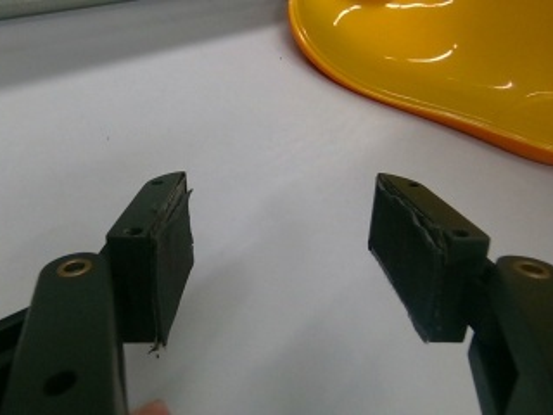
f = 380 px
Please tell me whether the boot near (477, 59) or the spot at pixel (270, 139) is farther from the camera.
boot near (477, 59)

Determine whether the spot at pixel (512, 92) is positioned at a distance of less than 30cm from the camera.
Yes

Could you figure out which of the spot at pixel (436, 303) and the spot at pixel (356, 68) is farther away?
spot at pixel (356, 68)

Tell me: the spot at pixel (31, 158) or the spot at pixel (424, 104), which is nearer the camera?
spot at pixel (31, 158)

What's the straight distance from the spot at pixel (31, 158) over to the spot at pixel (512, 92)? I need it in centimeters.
26.6

